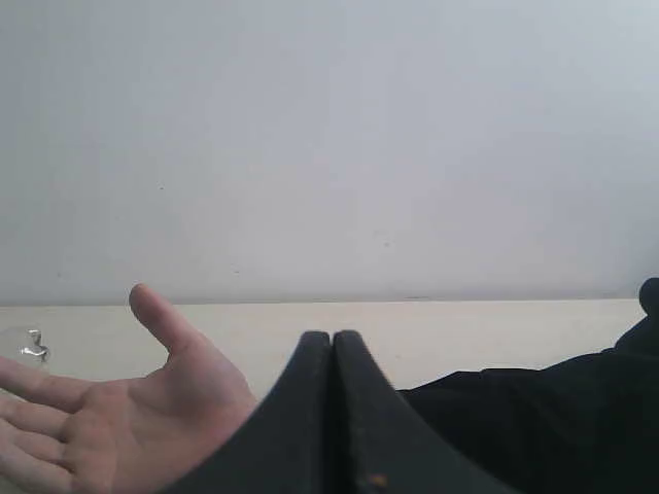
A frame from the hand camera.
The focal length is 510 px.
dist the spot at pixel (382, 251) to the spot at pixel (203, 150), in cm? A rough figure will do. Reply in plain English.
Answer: approx 28 centimetres
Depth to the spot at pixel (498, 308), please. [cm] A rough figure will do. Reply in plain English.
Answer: 70 centimetres.
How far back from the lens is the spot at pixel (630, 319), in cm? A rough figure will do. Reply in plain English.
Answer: The camera is 67 centimetres from the spot at pixel (630, 319).
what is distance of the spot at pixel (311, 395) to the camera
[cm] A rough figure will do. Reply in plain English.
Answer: 9 centimetres.
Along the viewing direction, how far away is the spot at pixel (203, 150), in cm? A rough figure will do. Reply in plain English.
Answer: It's roughly 65 centimetres from the lens.
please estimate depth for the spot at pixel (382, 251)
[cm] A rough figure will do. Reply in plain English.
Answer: Looks like 71 centimetres.
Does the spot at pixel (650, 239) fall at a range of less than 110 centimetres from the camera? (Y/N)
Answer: Y
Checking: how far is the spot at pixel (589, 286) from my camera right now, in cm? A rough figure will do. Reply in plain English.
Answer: Around 73 centimetres.
